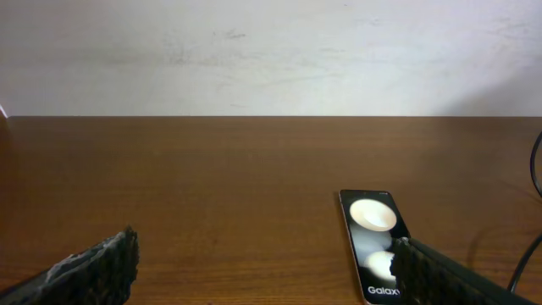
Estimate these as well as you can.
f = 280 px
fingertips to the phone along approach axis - 18.9 cm.
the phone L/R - Right.
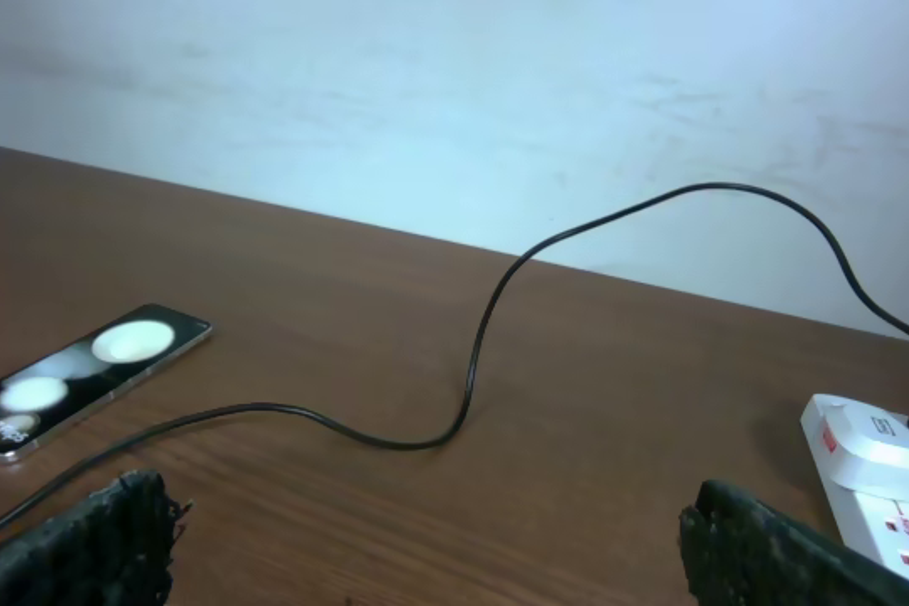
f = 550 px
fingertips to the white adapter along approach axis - 16.1 cm.
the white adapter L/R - Right.
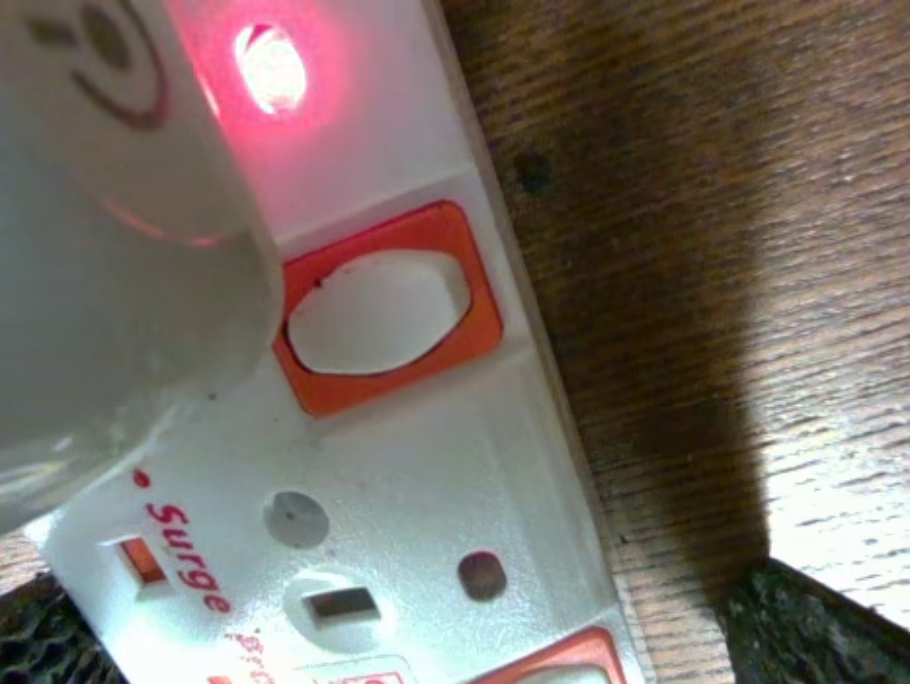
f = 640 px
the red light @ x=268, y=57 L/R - Left.
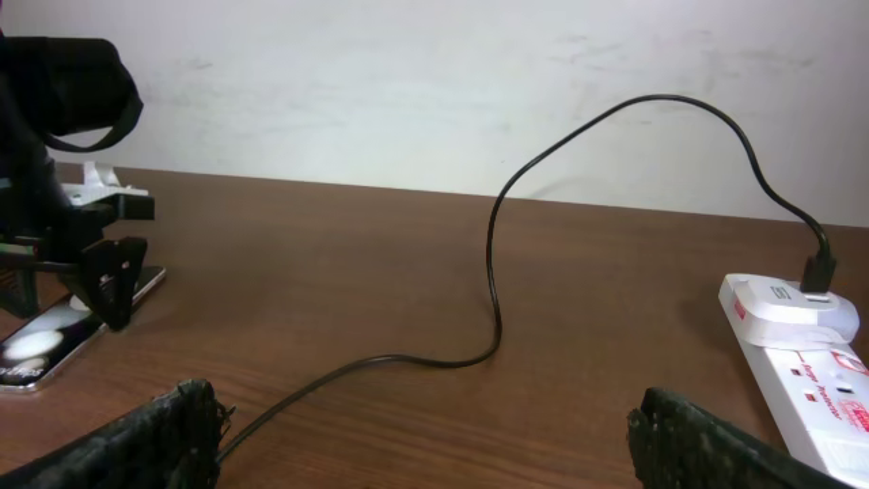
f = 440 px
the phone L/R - Left.
